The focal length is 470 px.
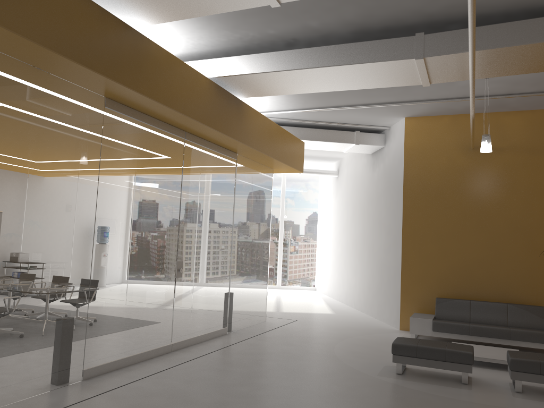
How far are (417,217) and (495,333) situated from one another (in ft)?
9.00

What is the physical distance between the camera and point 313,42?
21.8 feet

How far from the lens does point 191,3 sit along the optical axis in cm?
495

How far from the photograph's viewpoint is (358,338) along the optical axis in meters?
8.66

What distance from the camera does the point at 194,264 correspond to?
7.44 metres

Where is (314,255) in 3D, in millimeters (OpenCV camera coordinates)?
(1621, 1943, 17853)

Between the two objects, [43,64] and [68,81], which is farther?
[68,81]

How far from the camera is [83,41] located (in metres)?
4.63

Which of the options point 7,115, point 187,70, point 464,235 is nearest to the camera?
point 7,115

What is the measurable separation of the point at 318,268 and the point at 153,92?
12.9 m

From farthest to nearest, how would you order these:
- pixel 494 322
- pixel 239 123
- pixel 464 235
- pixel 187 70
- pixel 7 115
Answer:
1. pixel 464 235
2. pixel 494 322
3. pixel 239 123
4. pixel 187 70
5. pixel 7 115

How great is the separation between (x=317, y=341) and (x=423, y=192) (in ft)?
12.8

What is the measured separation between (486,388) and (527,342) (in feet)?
8.89

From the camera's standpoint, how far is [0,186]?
14.3 feet

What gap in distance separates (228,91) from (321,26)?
2.02 m

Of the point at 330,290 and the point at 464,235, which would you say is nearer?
the point at 464,235

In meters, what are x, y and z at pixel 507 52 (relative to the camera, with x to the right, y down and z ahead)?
(2.79, -1.79, 5.59)

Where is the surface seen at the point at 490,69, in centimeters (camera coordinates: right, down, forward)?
(283, -174, 610)

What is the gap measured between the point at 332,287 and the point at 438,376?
9175 millimetres

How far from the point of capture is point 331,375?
602cm

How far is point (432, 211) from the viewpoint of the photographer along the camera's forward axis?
9737mm

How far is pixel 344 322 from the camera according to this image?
1045 centimetres

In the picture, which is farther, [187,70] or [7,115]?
[187,70]
